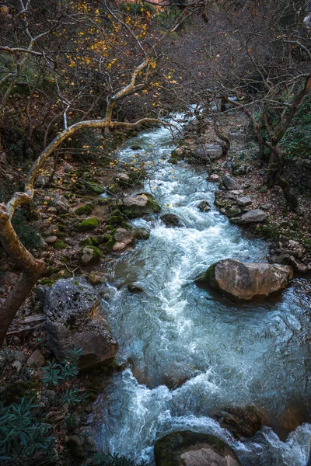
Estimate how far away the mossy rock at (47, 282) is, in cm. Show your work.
Endpoints: (39, 280), (52, 283)
Real size ≈ 33.1 cm
Size in the image = √((52 − 39)² + (283 − 280)²) = 13 px
Focal length ≈ 270 px
Depth = focal length × real size / size in the image = 270 × 33.1 / 13 = 687.5 cm
